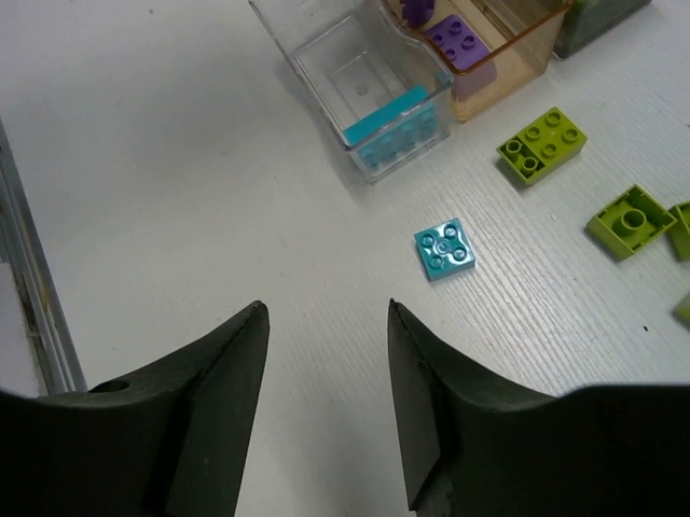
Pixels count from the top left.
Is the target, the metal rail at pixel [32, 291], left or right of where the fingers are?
My answer: left.
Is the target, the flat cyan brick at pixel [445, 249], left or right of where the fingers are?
My answer: right.
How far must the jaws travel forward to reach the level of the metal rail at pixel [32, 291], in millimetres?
I'd say 147 mm.
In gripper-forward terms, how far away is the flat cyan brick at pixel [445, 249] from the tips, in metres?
0.104 m in the pointing direction.
